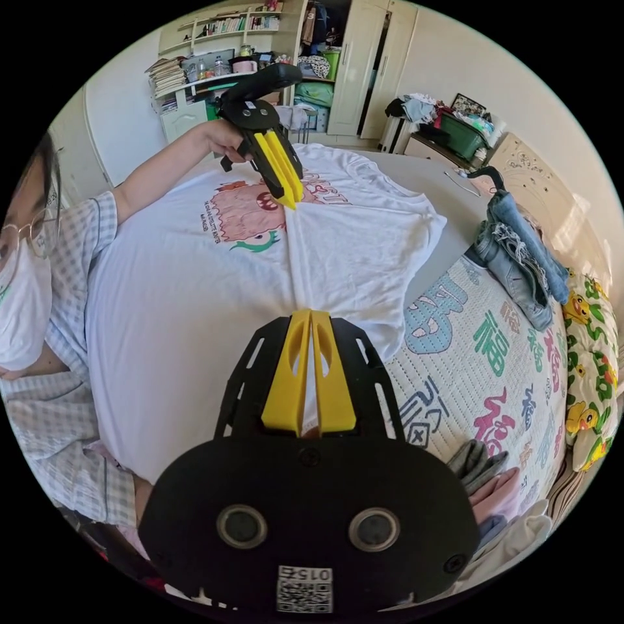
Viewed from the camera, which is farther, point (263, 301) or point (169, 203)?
point (169, 203)

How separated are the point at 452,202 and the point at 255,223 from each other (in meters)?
0.65

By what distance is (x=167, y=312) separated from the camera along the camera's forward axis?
199 millimetres

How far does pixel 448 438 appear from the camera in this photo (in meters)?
0.17

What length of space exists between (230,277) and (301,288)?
0.10m

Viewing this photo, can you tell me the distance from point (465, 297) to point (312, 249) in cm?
29.5

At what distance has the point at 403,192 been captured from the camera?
1.216ft

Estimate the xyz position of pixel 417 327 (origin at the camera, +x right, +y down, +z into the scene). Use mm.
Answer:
(147, 16, 235)

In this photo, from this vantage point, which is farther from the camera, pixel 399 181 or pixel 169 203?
pixel 399 181

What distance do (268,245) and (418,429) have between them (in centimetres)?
32.5

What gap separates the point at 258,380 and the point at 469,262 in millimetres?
478

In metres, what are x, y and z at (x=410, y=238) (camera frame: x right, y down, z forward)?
(0.181, -0.146, 0.297)

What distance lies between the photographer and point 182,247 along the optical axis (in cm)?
24.0

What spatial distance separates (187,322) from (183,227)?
0.19 meters

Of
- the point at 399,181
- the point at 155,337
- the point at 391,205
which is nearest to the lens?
the point at 155,337

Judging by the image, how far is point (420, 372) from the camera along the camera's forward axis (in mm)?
212

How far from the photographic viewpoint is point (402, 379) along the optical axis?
20.7 centimetres

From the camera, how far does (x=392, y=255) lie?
10.73 inches

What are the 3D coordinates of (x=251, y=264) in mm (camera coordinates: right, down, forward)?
(-85, -71, 238)

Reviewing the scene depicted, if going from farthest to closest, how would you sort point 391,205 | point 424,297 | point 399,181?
point 399,181
point 391,205
point 424,297

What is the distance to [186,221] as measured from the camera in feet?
0.87

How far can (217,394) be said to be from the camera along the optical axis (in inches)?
6.79

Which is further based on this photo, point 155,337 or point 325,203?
point 325,203
